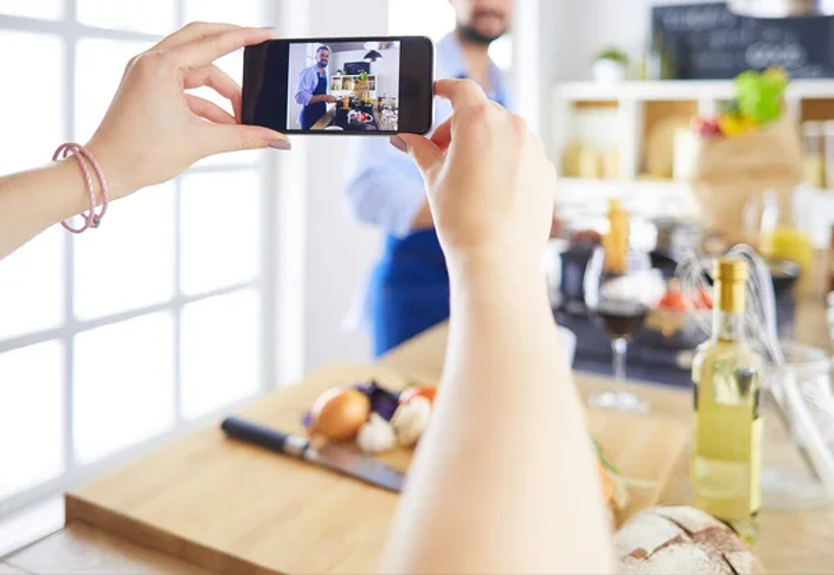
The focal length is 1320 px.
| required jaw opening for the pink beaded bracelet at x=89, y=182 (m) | 0.05 |
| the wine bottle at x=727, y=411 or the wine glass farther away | wine glass |
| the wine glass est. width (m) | 0.07 |
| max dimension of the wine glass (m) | 0.20 |
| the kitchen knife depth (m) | 1.34 |
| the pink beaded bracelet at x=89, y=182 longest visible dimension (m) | 0.07 |
